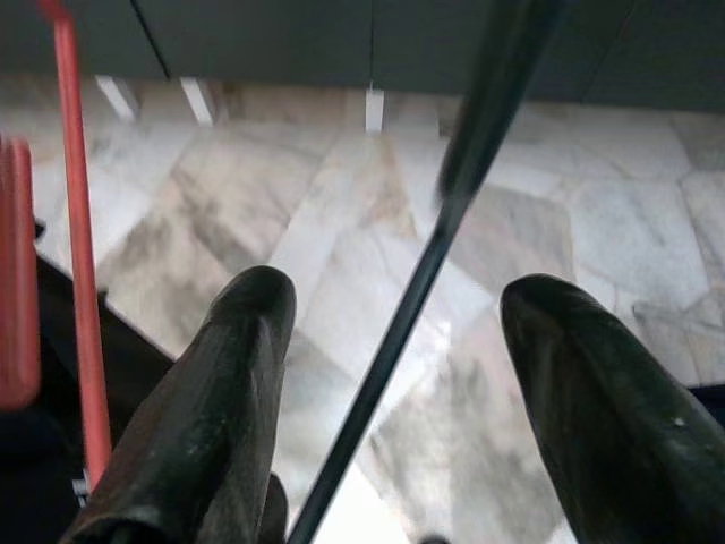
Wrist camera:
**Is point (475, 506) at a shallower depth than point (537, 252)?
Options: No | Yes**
Yes

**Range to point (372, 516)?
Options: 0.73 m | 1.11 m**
0.73 m

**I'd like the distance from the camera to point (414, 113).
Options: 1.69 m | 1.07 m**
1.07 m

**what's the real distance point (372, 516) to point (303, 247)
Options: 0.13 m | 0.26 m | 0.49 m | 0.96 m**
0.49 m

